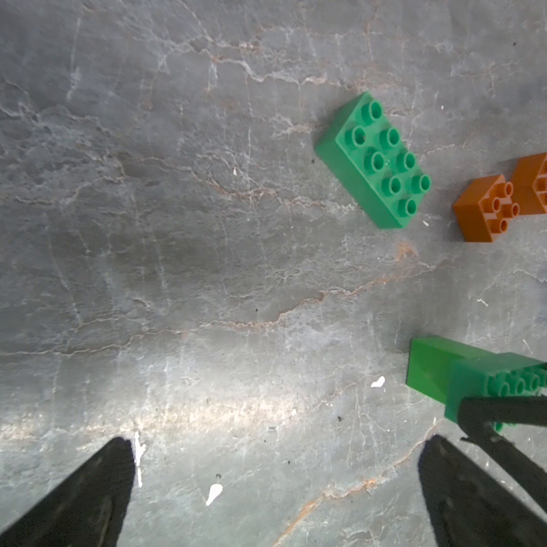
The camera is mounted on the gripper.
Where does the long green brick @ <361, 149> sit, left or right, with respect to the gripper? Easy: right.
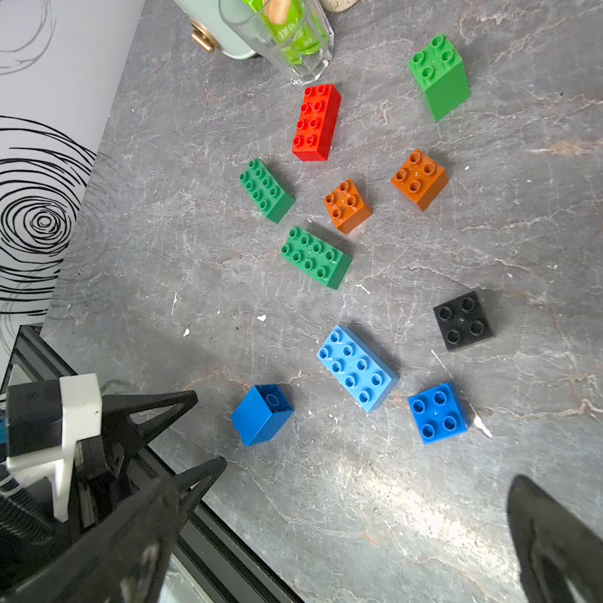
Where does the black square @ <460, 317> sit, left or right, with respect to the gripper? Easy: right.
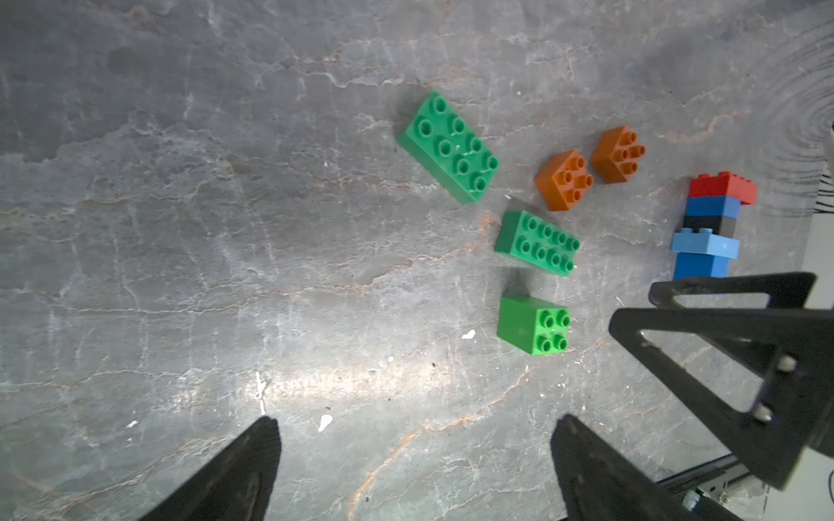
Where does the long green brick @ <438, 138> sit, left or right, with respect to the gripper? Easy: right.
